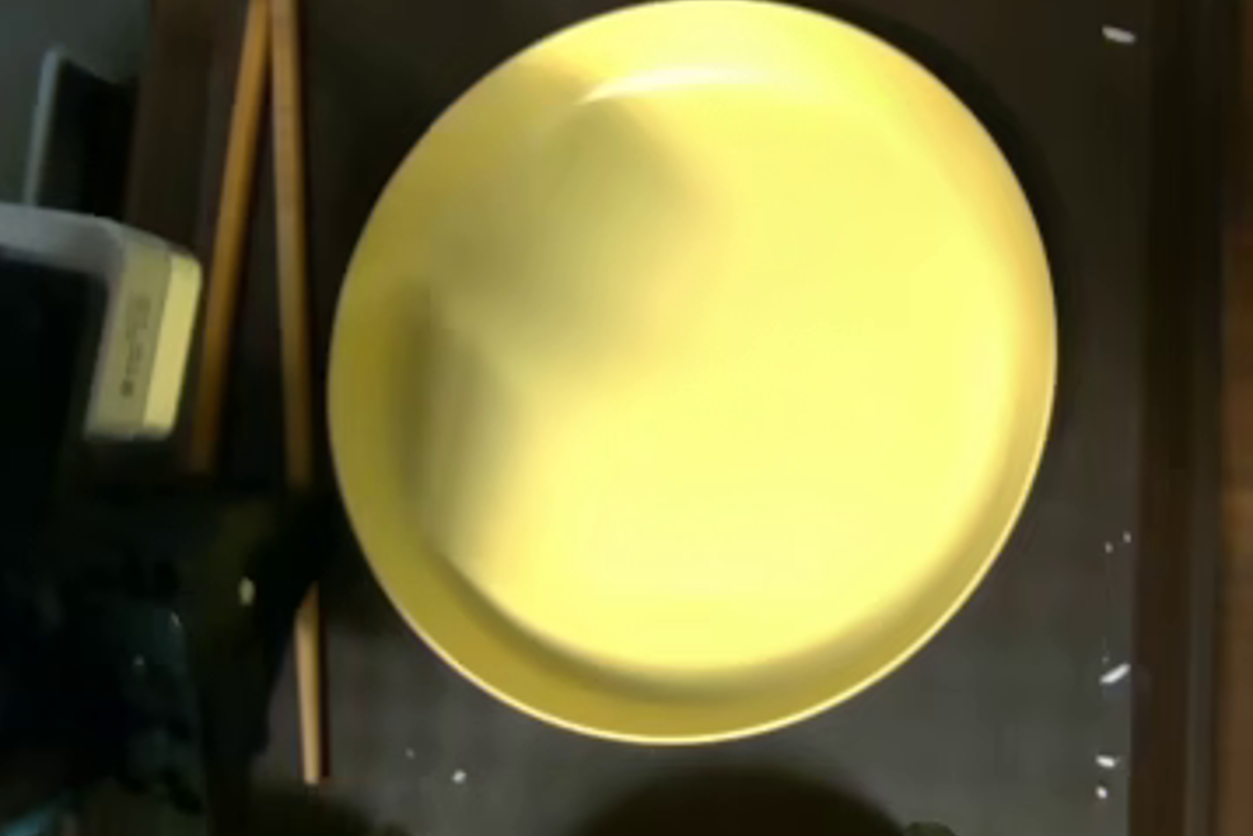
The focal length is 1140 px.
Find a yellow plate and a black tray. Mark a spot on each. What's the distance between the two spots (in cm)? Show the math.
Yellow plate: at (698, 358), depth ~ 29.4 cm
Black tray: at (1055, 5), depth ~ 27.7 cm
Offset across the image ~ 12.1 cm
Depth offset = 29.4 - 27.7 = 1.7 cm
Straight-line distance = sqrt(offset across the image**2 + depth offset**2) = sqrt(12.1**2 + 1.7**2) = 12.2 cm
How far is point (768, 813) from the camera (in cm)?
27.9
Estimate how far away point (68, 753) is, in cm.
22.7
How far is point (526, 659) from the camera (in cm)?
29.6
